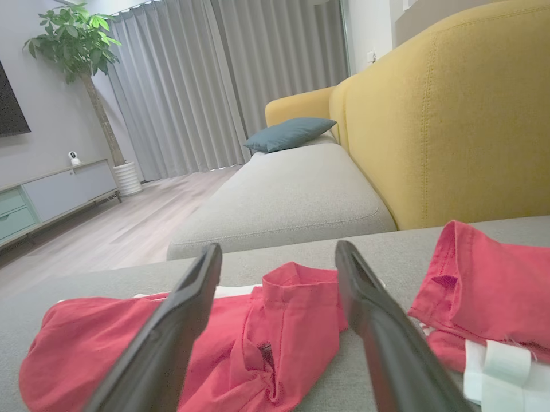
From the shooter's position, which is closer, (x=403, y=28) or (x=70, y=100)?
(x=403, y=28)

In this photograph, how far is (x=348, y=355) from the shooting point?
0.22 meters

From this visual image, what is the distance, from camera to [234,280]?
1.220 feet

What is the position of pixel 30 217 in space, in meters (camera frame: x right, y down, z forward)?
(-1.843, 0.082, 2.076)

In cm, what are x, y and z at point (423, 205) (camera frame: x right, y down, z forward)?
(28.3, -0.1, 53.8)

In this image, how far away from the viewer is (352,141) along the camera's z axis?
1.34 metres

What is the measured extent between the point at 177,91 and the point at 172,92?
0.250ft

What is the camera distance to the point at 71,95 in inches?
121.17

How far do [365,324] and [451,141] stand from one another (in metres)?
0.50

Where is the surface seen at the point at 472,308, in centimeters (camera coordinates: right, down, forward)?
(14.6, 7.6, 20.0)

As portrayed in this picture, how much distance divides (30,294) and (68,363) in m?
0.39

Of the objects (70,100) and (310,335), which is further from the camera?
(70,100)

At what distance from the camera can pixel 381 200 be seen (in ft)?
2.48

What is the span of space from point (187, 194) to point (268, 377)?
8.927 feet

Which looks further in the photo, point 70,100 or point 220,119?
point 220,119

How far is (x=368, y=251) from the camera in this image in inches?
14.81

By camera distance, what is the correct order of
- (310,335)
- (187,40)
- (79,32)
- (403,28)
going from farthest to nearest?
(187,40), (79,32), (403,28), (310,335)

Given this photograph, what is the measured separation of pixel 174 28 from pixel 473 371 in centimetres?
417.9

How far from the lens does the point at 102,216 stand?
8.715 ft

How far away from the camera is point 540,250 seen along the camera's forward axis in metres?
0.23

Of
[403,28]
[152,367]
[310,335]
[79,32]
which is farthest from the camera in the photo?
[79,32]

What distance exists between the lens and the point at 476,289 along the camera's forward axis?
0.21 m
